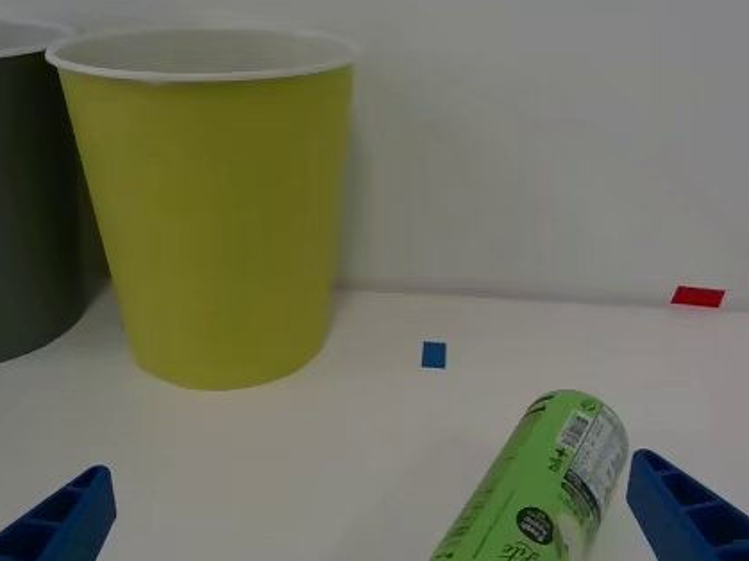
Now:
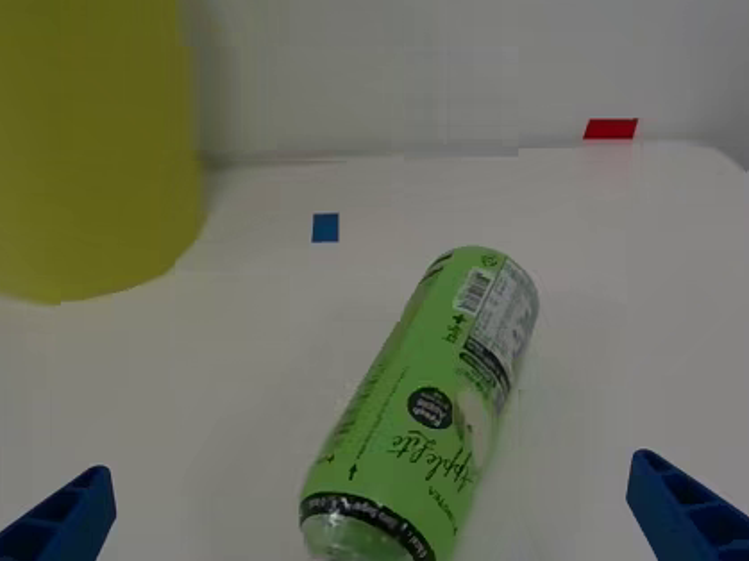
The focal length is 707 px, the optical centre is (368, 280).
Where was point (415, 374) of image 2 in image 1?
[523, 494]
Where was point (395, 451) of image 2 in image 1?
[505, 556]
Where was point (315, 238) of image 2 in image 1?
[424, 363]
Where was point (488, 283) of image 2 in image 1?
[587, 424]
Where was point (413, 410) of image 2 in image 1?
[521, 524]
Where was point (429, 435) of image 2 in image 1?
[534, 547]
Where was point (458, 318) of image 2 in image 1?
[560, 452]
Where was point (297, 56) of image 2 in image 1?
[425, 204]
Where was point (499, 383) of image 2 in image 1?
[592, 513]
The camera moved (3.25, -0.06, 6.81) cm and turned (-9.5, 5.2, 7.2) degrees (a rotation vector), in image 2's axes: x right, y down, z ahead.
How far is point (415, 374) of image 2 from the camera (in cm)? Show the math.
Match in image 1: (523, 494)
Lens distortion: small
Without the rotation = (523, 494) rotated by (9.5, -5.2, -7.2) degrees = (470, 353)
Disparity in x = 470 - 415 = 55 px
Pixels from centre = 470 - 368 = 102 px
Depth = (focal length * move right - pixels from centre * move ahead) / disparity = (707 * 3.25 - 102 * 6.81) / 55 = (2297.75 - 694.62) / 55 = 1603.13 / 55 = 29.1 cm
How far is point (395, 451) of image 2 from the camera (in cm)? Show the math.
Match in image 1: (505, 556)
Lens distortion: small
Without the rotation = (505, 556) rotated by (9.5, -5.2, -7.2) degrees = (459, 411)
Disparity in x = 459 - 395 = 64 px
Pixels from centre = 459 - 368 = 91 px
Depth = (focal length * move right - pixels from centre * move ahead) / disparity = (707 * 3.25 - 91 * 6.81) / 64 = (2297.75 - 619.71) / 64 = 1678.04 / 64 = 26.2 cm
